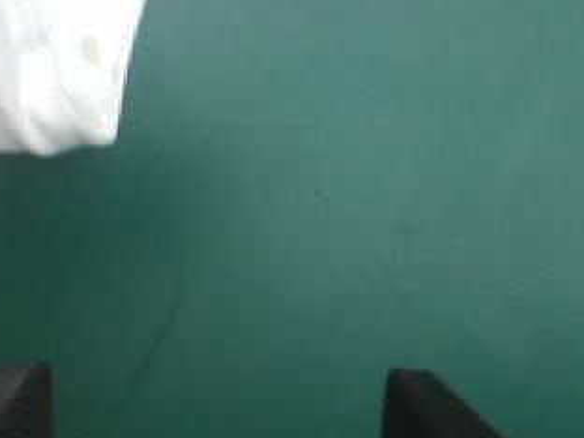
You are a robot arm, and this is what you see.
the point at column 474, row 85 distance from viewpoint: 23.0 centimetres
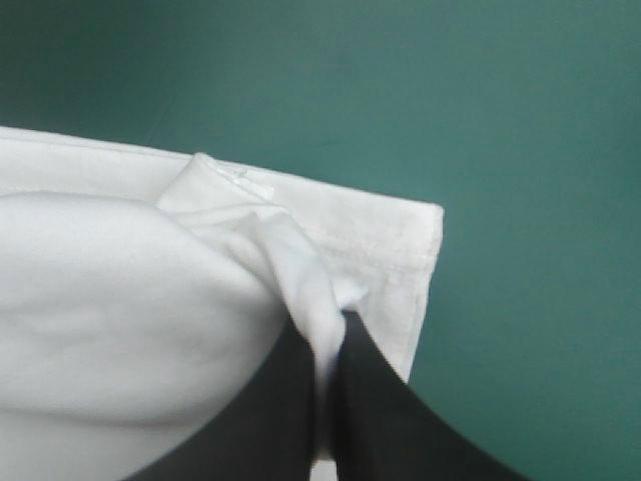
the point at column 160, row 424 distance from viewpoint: 14.5 centimetres
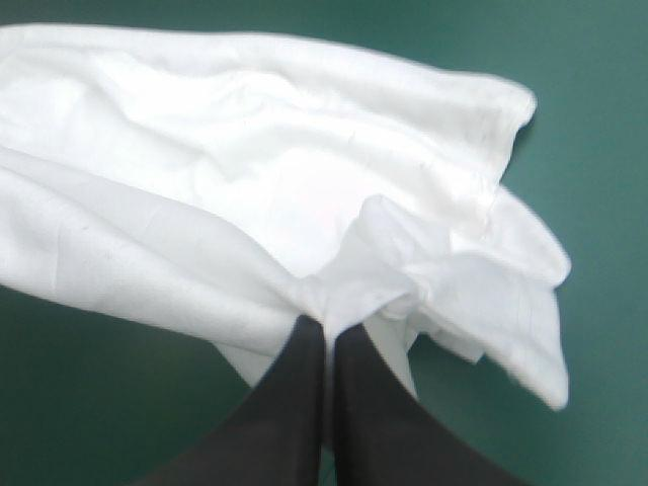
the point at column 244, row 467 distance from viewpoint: 6.2 centimetres
